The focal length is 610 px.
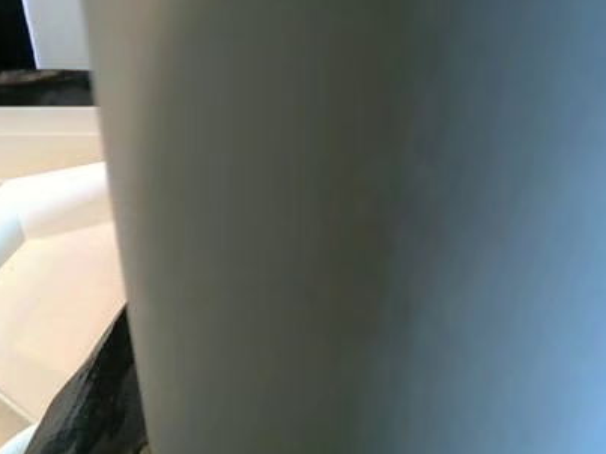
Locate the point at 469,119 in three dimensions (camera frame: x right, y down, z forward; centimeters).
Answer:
(1.2, -0.8, 4.4)

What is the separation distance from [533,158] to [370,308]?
1.7 cm

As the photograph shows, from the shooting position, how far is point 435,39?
1.65 inches

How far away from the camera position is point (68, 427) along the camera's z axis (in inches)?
2.54

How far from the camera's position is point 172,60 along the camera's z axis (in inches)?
1.82

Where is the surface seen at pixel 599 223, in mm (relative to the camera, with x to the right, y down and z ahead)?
(24, 0, 49)

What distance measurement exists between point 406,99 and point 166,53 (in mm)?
19

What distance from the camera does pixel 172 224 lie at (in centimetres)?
5.2

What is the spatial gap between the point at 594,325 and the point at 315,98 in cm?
3.2

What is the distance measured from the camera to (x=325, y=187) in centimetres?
4.7

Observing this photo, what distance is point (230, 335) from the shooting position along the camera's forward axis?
0.05 m

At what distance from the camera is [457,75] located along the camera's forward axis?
0.04 meters

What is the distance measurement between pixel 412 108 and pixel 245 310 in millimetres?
22

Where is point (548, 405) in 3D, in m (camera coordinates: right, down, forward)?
(0.022, 0.016, 0.056)

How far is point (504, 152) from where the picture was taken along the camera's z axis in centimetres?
4.6

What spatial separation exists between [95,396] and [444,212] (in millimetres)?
43

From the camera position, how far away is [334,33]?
42 mm

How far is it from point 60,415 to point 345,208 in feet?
0.14
